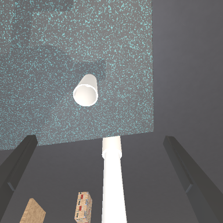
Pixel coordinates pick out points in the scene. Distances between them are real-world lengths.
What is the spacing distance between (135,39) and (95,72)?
15.1 centimetres

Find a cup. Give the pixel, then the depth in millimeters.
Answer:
(86, 92), 465 millimeters

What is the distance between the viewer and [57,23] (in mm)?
390

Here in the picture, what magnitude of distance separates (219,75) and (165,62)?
0.504 meters

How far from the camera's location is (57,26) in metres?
0.393

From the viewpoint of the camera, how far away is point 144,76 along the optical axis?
48.1 centimetres

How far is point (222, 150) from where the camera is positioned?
1.890 metres

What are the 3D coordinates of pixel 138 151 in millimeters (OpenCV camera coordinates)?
(346, 505, 1888)

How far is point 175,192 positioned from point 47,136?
254.3 cm

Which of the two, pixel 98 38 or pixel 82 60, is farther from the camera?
pixel 82 60

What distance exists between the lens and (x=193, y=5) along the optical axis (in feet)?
3.509

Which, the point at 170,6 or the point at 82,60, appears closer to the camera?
the point at 82,60

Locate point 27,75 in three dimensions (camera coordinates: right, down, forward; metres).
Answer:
(-0.281, -0.121, 0.466)

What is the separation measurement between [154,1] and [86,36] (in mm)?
918

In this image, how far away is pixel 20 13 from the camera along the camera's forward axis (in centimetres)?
37.3

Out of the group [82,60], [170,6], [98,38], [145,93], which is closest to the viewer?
[98,38]

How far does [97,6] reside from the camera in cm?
37.3

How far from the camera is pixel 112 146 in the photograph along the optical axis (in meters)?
0.648
